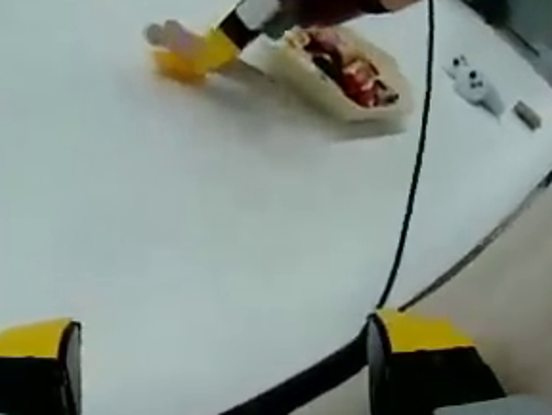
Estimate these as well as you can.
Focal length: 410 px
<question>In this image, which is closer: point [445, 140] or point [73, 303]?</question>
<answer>Point [73, 303] is nearer the lens.</answer>
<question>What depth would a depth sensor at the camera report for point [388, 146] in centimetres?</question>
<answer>It's about 43.2cm away.</answer>
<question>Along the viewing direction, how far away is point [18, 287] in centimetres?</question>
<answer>It's about 17.8cm away.</answer>
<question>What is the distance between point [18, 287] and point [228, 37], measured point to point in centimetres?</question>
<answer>roughly 23.3cm</answer>
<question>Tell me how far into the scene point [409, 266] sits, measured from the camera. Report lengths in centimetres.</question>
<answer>Maybe 32.8cm.</answer>
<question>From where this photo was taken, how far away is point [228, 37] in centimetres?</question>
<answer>Maybe 29.3cm.</answer>
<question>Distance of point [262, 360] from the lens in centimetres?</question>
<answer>I'd estimate 22.3cm.</answer>
